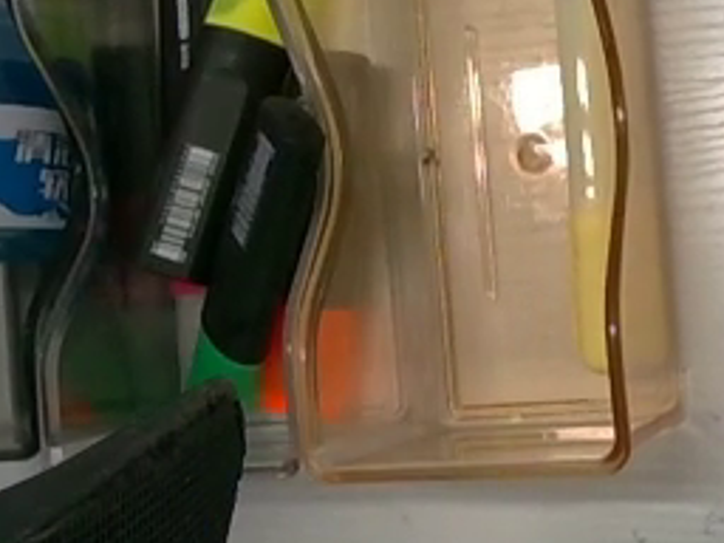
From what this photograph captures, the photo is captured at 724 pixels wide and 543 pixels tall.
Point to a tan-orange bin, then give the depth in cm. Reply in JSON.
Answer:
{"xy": [459, 408], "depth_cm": 31.8}

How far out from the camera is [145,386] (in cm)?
35.0

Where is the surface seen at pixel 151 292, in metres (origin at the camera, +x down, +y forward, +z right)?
(0.007, 0.356, -0.063)

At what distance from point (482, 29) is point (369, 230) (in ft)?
0.216

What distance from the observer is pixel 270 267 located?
30.3 centimetres

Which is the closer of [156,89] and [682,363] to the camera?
[682,363]

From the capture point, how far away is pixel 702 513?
282 mm

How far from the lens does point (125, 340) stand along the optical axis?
0.343m

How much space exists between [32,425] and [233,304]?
0.201ft

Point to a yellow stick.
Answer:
(592,298)

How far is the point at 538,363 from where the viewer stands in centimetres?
30.6

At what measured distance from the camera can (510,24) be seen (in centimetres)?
31.1

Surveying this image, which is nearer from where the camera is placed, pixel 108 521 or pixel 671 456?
pixel 108 521

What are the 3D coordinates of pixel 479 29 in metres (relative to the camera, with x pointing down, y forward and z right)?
(-0.069, 0.316, 0.034)

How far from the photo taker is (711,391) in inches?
11.07

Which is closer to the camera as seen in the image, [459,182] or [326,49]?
[326,49]

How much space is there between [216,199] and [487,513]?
0.117 m

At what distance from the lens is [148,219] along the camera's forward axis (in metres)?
0.328

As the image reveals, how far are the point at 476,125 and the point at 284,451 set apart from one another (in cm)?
11.5
